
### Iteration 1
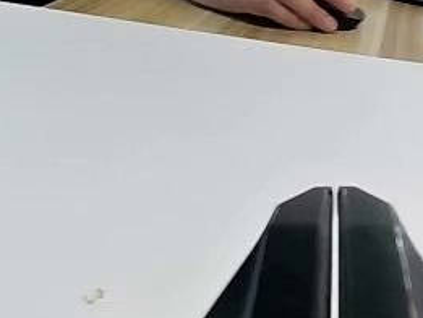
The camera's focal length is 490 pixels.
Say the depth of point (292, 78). ~316 mm
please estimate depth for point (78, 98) ~303 mm
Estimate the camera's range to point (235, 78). ~318 mm

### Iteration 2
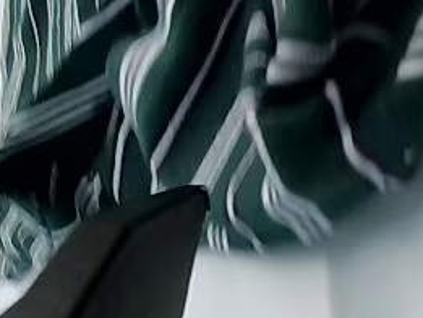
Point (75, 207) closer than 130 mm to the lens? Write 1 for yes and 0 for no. 0
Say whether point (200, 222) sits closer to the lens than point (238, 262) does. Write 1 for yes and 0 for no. 1

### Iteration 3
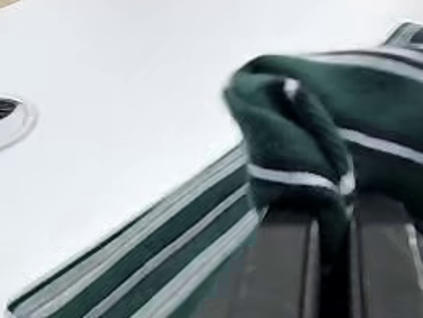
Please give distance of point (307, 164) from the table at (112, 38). ~315 mm
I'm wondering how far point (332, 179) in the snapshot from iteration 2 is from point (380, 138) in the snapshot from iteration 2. ~14 mm
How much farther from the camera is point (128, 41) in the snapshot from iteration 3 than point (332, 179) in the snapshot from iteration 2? 267 mm
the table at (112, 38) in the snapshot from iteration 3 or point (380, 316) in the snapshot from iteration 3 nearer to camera point (380, 316) in the snapshot from iteration 3
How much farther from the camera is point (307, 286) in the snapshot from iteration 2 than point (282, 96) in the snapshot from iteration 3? 38 mm
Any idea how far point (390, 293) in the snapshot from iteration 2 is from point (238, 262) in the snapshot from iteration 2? ~52 mm
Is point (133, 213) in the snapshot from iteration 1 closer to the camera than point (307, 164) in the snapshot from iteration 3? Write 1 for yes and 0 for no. 0
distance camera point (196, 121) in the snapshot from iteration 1 ~280 mm
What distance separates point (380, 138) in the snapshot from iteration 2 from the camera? ~93 mm
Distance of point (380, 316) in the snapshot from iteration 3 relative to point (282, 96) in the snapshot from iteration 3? ~45 mm
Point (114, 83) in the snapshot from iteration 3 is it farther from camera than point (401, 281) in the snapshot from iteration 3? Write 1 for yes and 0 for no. 1
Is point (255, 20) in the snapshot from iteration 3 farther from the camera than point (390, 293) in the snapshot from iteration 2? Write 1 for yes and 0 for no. 1
